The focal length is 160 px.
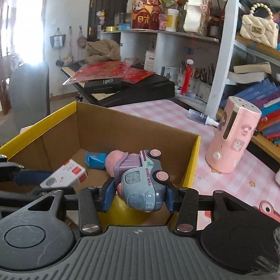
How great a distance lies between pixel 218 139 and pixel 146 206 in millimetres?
274

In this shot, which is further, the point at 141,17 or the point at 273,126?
the point at 141,17

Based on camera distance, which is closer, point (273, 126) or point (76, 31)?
point (273, 126)

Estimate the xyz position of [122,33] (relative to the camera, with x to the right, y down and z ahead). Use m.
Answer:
(-0.118, -0.745, 0.938)

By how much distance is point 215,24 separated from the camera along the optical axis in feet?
1.52

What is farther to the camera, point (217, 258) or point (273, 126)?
point (273, 126)

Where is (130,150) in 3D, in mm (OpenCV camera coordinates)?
(-17, 20, 297)

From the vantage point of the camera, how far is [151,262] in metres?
0.04

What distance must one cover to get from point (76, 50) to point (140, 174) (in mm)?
2651

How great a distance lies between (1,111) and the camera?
188.6 cm

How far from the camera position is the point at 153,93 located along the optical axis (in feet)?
2.13

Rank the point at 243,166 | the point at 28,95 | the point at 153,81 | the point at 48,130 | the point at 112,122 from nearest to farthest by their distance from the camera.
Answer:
the point at 48,130 → the point at 112,122 → the point at 243,166 → the point at 153,81 → the point at 28,95

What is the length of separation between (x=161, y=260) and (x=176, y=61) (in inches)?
37.36

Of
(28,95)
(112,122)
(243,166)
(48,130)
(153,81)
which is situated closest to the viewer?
(48,130)

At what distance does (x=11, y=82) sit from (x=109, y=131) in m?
1.25

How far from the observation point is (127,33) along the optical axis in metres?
0.95

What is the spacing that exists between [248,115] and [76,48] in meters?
2.60

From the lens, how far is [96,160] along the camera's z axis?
298mm

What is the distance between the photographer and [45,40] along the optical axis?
1.76 m

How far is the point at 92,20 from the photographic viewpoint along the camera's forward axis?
1835 mm

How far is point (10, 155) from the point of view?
173 mm

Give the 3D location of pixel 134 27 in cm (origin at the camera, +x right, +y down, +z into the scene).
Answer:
(-2.8, -66.5, 77.8)

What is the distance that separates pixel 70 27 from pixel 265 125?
8.668 feet
